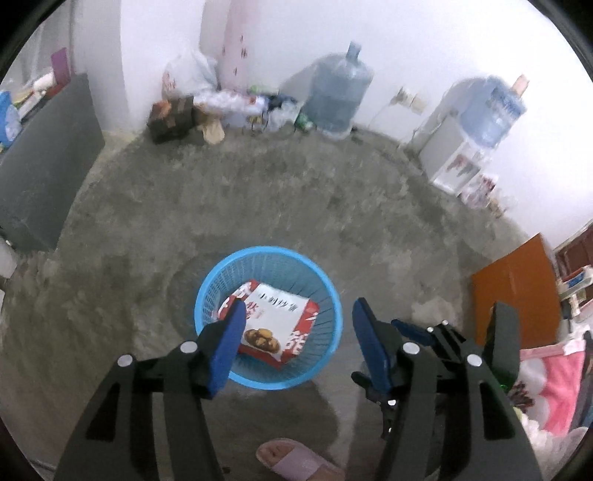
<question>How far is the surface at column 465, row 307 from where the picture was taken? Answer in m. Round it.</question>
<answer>The estimated depth of the surface at column 465, row 307 from the camera is 0.77m.</answer>
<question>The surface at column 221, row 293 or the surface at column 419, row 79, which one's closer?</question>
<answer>Of the surface at column 419, row 79 and the surface at column 221, row 293, the camera is closer to the surface at column 221, row 293.</answer>
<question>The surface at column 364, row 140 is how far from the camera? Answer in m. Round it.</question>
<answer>The surface at column 364, row 140 lies at roughly 1.09m from the camera.</answer>
